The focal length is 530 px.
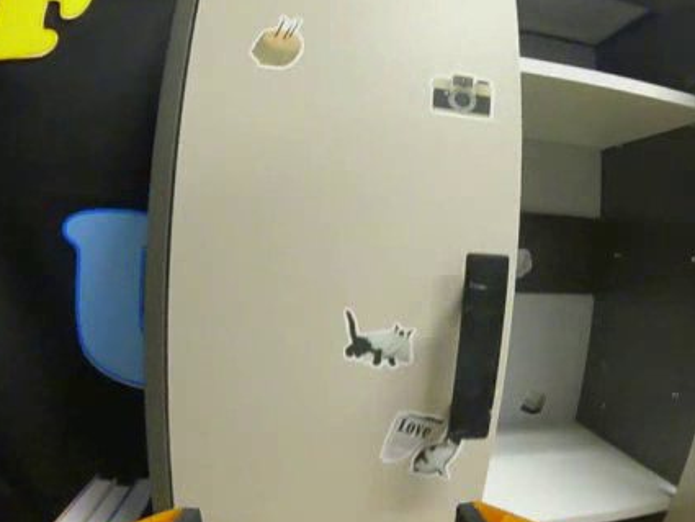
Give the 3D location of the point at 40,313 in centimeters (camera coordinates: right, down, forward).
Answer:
(-48.4, 9.3, 72.1)

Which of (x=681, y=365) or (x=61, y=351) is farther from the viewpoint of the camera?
(x=61, y=351)

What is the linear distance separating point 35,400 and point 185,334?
0.57 m

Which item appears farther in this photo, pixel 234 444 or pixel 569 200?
pixel 569 200

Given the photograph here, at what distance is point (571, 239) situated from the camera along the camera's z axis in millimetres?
681

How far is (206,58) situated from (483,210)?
24.2 centimetres

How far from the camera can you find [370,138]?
0.37m

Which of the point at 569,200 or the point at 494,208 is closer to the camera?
the point at 494,208

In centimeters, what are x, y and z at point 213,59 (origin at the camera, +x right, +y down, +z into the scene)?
(-9.8, -17.0, 35.3)

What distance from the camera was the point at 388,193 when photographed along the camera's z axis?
1.208 feet

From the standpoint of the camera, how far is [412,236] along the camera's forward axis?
0.37 metres

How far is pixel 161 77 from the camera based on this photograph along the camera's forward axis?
0.73 m

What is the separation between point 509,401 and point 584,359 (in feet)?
0.43

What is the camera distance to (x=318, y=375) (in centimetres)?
37.1

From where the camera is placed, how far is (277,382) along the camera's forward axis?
1.208 ft

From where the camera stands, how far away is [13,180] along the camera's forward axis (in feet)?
2.30

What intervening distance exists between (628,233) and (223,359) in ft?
1.76

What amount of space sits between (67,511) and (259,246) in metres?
0.47

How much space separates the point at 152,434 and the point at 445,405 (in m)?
0.23

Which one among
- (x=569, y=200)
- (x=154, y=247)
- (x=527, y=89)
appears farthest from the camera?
(x=569, y=200)

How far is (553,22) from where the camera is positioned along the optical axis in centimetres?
60.0

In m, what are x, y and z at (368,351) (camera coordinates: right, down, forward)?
(0.016, 0.074, 0.373)

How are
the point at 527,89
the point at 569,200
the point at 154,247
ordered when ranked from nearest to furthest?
the point at 154,247 < the point at 527,89 < the point at 569,200
